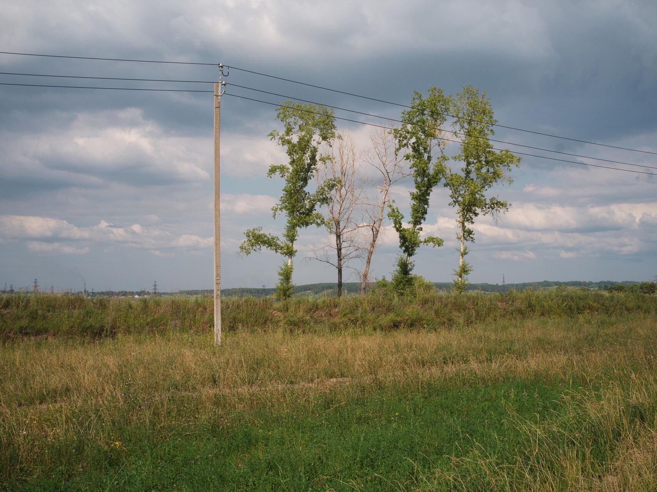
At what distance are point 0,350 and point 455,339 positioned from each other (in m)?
13.2

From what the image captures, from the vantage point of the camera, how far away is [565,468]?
5.11 metres

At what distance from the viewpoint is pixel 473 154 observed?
104ft

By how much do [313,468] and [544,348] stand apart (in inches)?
389

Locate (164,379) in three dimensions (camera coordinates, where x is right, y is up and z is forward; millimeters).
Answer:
(-3413, -2802, 9468)

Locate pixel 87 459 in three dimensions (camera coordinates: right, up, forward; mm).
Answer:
(-3210, -2857, 6074)

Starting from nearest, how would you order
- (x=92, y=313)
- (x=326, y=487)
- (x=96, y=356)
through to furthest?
(x=326, y=487), (x=96, y=356), (x=92, y=313)

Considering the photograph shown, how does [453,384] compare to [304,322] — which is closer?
[453,384]

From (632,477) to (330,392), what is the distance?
507cm

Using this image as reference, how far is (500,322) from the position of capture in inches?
785

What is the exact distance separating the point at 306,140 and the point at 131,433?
26.9 m

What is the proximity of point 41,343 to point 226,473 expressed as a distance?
38.3 feet

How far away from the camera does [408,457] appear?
573 centimetres

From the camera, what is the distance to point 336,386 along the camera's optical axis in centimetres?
898

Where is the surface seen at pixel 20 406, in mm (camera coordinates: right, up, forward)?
(-5634, -2953, 8387)

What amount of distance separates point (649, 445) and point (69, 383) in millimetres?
9915

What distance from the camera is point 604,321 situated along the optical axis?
1993cm

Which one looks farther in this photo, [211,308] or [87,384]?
[211,308]

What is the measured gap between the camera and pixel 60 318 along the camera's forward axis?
50.8 feet

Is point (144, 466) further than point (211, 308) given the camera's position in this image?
No

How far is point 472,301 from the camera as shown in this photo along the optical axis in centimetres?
2252

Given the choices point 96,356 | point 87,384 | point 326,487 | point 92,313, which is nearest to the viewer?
point 326,487

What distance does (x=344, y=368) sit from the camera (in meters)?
10.7
